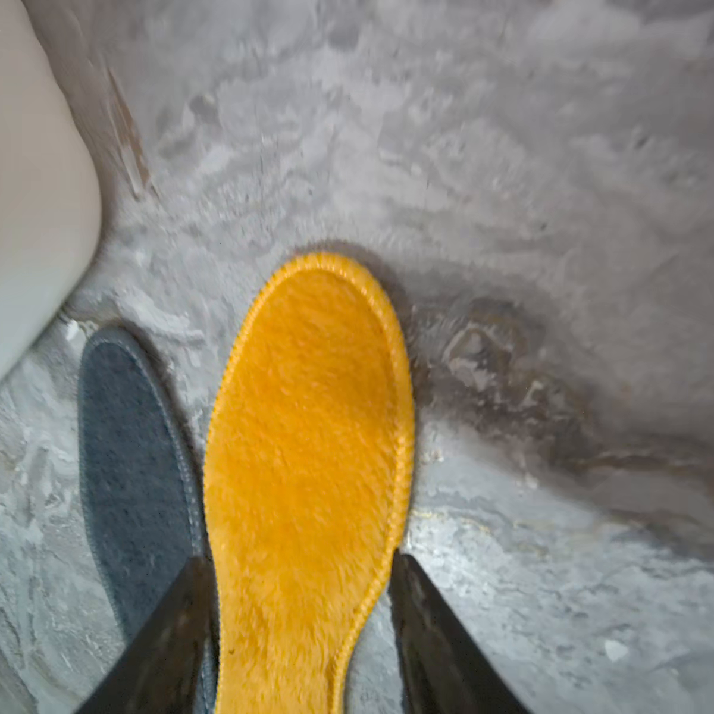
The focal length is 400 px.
[request] Along the gripper's pointing direction, would the yellow insole at column 309, row 464 lie beyond a 2.5 cm advance?
[reply] yes
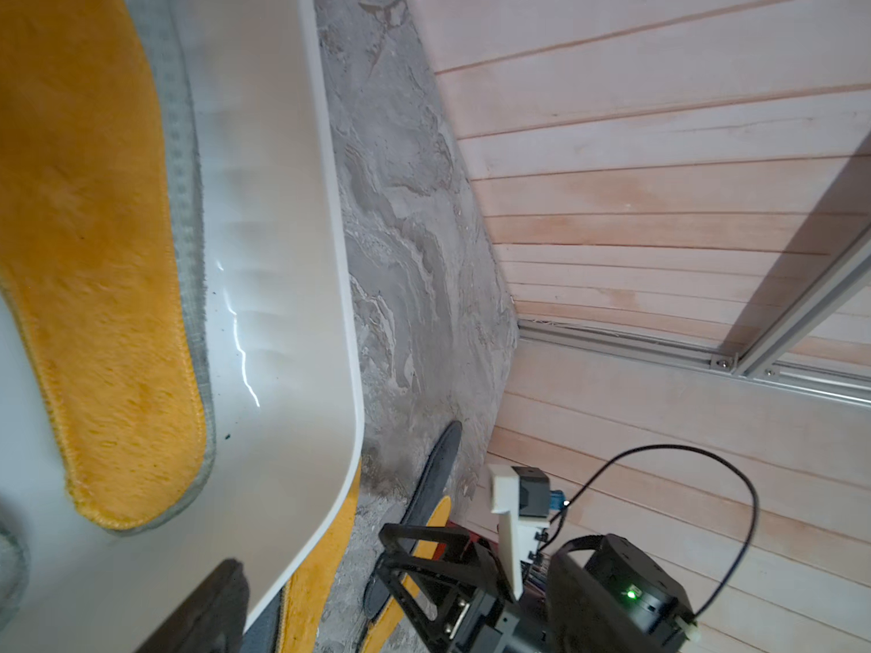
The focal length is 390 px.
[request] Along the gripper's pointing direction, would the insole at column 6, row 94 lie beyond a 13 cm advance?
[reply] no
